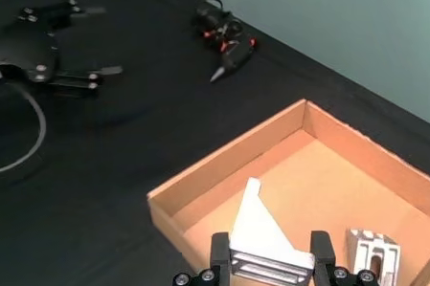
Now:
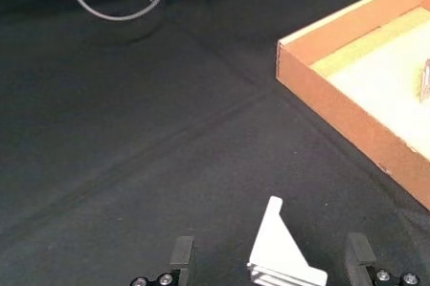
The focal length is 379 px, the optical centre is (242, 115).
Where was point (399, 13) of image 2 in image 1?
[279, 139]
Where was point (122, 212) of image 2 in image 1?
out of view
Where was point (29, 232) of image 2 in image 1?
out of view
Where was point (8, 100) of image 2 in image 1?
out of view
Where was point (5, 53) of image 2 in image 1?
out of view
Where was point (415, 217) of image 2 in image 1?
out of view
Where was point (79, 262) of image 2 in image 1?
out of view
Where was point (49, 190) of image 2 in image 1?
out of view
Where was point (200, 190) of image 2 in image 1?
out of view
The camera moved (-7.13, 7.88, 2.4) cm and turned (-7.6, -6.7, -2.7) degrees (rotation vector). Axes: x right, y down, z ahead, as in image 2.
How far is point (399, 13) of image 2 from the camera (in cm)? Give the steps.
In image 1: (279, 139)
Lens distortion: small
Corrected for the turn = (279, 139) rotated by (7.6, 6.7, 2.7) degrees = (325, 91)
Parallax in y = 91 − 13 = 78 px
Pixels from centre = 91 − 115 = -24 px
Depth = (focal length × move down − pixels from centre × move ahead) / parallax = (379 × 7.88 − (-24) × 2.4) / 78 = (2986.52 − (-57.6)) / 78 = 3044.12 / 78 = 39.0 cm
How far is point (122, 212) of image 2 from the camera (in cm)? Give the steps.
In image 1: out of view, so can't triangulate
Estimated depth ≈ 24.7 cm
